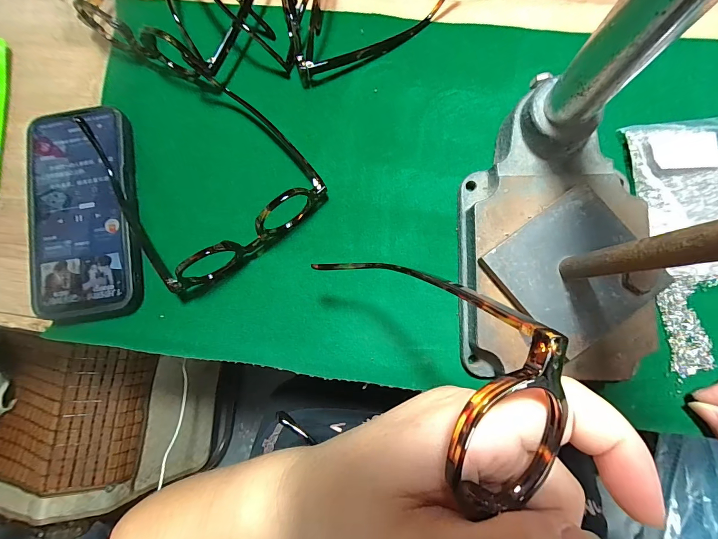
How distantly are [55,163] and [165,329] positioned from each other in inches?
6.63

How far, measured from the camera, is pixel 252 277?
10.22 inches

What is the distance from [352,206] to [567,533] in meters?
0.22

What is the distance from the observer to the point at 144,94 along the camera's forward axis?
285 millimetres

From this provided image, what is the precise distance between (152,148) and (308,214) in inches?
5.77

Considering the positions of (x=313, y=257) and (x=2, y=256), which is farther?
(x=2, y=256)

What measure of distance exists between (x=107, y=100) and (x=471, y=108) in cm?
30.8

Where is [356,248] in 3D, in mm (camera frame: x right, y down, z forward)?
(-2, -17, 254)

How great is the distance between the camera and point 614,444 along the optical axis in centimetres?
10.1

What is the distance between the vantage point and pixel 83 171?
0.27 m

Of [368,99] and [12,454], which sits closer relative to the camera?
[368,99]

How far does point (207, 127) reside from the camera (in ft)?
0.91

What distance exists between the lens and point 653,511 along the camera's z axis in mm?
95

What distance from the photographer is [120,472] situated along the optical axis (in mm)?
694

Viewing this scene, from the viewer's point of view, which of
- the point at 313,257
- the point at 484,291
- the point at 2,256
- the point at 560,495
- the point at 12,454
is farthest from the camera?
the point at 12,454

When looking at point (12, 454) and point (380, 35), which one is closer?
point (380, 35)

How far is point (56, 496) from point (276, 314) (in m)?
0.77

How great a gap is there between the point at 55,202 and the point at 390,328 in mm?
282

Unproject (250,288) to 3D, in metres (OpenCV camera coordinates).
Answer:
(-0.085, 0.015, 0.259)

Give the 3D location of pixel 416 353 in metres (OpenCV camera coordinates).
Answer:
(0.042, 0.062, 0.241)

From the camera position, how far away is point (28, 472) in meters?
0.66

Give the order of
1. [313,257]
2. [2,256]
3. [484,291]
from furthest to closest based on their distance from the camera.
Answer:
[2,256]
[313,257]
[484,291]

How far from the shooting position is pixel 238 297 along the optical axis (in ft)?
0.85
